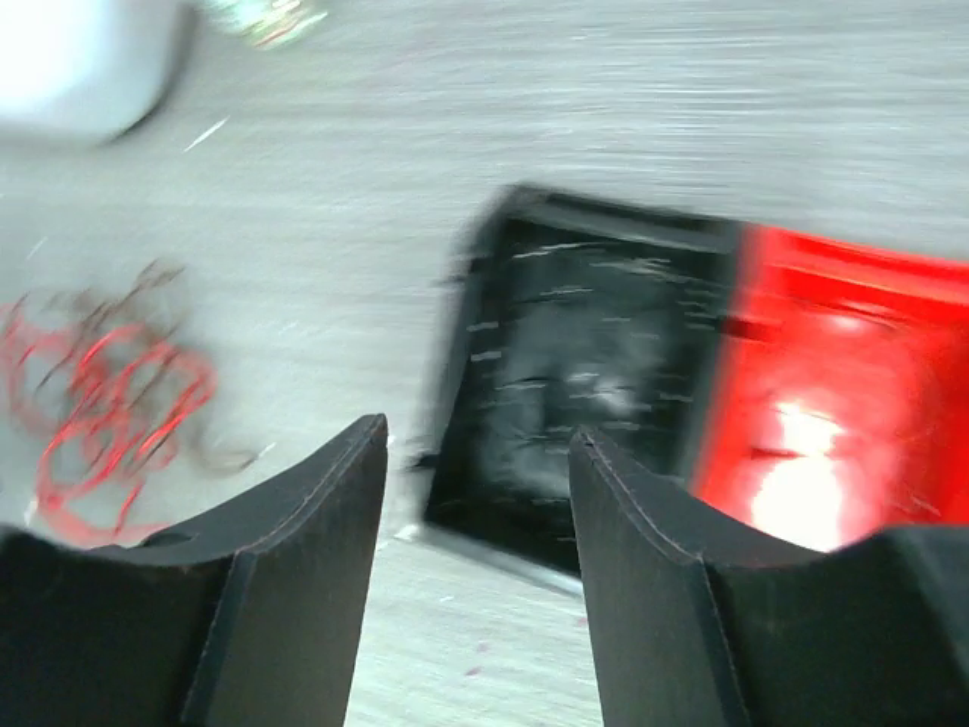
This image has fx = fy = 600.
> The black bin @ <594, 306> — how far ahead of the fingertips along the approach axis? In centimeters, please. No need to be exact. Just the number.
14
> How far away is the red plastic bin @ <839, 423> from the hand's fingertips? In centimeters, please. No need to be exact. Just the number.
22
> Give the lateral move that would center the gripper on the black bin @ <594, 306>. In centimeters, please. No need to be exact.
right by 6
